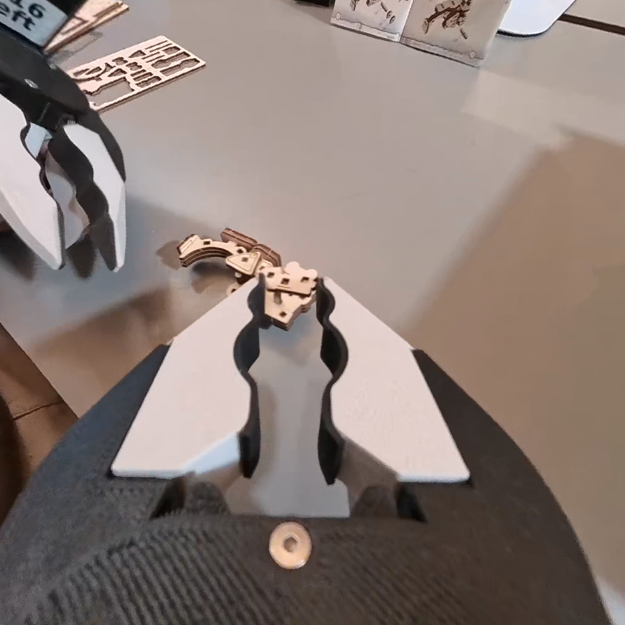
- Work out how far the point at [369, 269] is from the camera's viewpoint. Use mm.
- 217 millimetres
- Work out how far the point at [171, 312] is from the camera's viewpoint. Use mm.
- 200 millimetres
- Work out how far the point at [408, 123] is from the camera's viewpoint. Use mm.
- 294 millimetres
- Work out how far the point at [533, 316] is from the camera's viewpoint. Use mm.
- 201 millimetres
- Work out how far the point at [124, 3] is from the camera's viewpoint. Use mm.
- 425 millimetres
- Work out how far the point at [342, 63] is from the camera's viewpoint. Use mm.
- 345 millimetres
